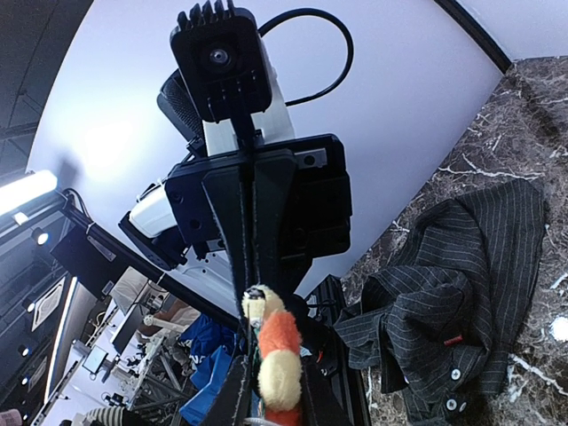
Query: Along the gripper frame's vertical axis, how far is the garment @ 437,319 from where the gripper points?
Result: down 5.0 inches
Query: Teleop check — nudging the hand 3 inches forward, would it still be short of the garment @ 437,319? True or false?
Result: true
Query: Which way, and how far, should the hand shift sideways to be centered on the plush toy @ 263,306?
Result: left 0.2 inches
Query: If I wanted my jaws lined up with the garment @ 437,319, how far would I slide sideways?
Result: right 6.5 inches
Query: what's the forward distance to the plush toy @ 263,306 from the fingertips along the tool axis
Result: 0.5 inches
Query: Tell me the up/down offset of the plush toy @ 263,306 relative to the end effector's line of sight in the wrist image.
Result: up 0.7 inches
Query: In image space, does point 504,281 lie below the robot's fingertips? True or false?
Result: false
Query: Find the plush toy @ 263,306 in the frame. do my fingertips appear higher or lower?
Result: lower
